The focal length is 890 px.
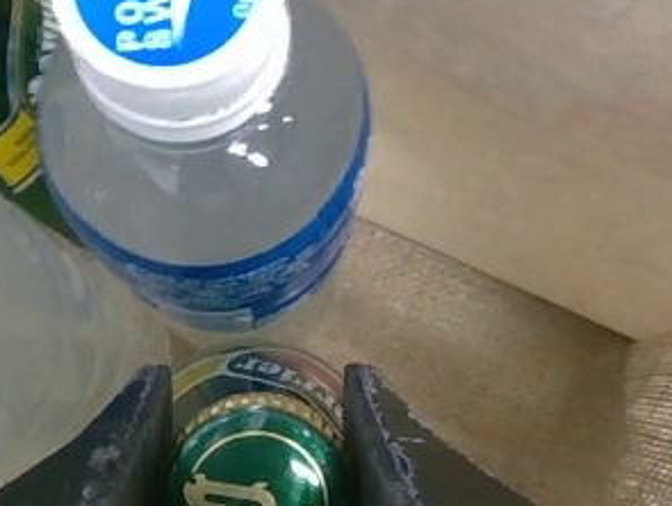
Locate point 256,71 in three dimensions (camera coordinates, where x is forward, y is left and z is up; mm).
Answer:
(115, 10, 23)

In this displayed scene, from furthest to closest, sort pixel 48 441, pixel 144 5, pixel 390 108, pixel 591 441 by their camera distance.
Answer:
pixel 591 441 → pixel 390 108 → pixel 48 441 → pixel 144 5

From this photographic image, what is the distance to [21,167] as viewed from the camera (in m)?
0.202

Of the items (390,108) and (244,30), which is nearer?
(244,30)

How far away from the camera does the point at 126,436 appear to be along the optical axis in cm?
10.9

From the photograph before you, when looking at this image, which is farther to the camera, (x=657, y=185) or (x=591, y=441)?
(x=591, y=441)

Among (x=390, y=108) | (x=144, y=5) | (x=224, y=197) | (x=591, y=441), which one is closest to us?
(x=144, y=5)

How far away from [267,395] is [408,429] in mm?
23

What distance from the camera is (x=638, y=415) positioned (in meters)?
0.259

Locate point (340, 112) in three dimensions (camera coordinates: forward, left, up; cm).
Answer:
(15.0, -0.1, 2.3)

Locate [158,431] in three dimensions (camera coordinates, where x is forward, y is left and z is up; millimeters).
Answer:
(120, 24, -25)

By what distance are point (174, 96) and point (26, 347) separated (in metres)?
0.071

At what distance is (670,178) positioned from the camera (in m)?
0.206

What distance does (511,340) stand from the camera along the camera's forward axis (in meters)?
0.305

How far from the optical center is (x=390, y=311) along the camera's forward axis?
0.305m

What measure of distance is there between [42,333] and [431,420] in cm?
16.6

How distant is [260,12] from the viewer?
4.40 inches

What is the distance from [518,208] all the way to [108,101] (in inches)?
6.36

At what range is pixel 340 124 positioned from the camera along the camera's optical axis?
0.150 meters

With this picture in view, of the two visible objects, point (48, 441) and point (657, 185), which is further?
point (657, 185)

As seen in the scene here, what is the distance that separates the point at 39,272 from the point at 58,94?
0.037m

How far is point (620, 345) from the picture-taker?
307 millimetres

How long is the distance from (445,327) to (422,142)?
82mm
